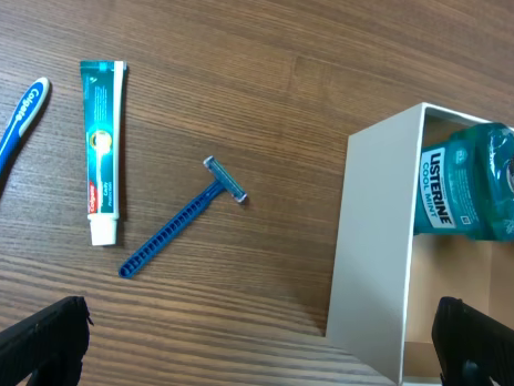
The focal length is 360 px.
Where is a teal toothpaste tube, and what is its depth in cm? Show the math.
Location: (101, 71)
Edge pixels: (103, 61), (103, 244)
Apparent span = 244 - 61 = 183 px
Physical span ~ 14.1 cm
Distance from the camera = focal length * physical span / apparent span = 360 * 14.1 / 183 = 27.7 cm
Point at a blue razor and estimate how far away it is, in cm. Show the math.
Location: (224, 184)
Edge pixels: (127, 277), (229, 176)
Apparent span = sqrt((229 - 127)**2 + (277 - 176)**2) = 144 px
Physical span ~ 10.9 cm
Distance from the camera = focal length * physical span / apparent span = 360 * 10.9 / 144 = 27.2 cm
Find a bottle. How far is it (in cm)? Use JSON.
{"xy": [485, 179], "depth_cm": 21.8}
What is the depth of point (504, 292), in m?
0.354
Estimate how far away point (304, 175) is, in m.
0.325
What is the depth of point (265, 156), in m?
0.316
